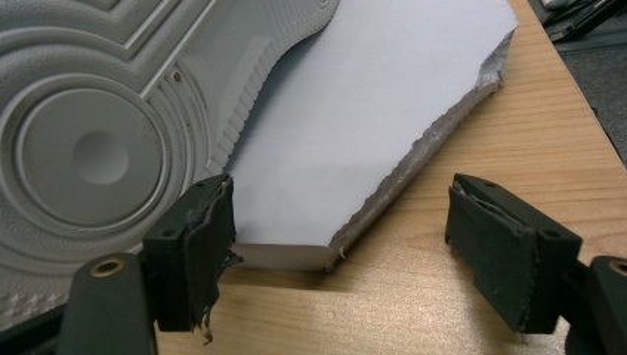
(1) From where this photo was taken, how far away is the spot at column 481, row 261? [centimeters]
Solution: ~7 centimeters
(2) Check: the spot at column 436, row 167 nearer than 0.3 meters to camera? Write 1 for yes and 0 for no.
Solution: 1
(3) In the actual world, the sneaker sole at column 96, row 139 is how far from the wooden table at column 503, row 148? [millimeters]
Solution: ~135 millimeters
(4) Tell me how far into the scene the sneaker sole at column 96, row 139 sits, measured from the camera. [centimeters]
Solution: ~8 centimeters
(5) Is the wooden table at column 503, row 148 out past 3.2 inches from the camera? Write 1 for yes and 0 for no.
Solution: 1
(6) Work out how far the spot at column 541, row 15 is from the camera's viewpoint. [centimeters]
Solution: ~121 centimeters
